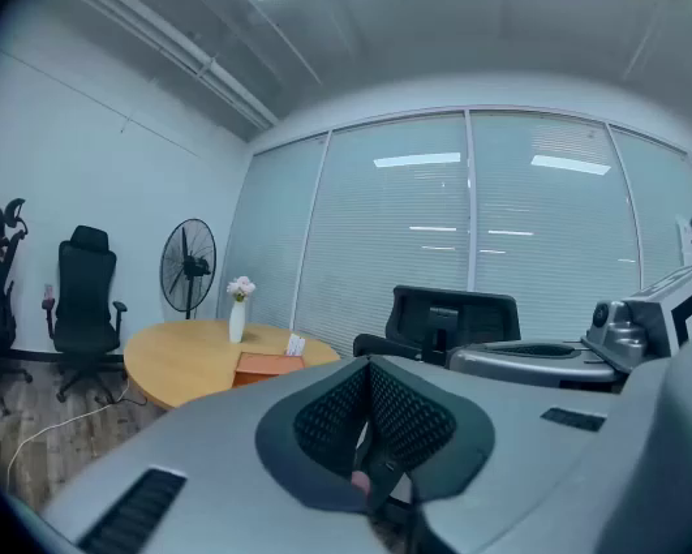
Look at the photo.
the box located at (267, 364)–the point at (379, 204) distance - 1087 millimeters
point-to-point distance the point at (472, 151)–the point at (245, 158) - 2501 millimeters
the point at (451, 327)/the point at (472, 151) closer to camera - the point at (451, 327)
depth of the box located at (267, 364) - 687 millimeters
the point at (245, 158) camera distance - 2125 millimeters
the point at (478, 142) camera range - 920 millimeters
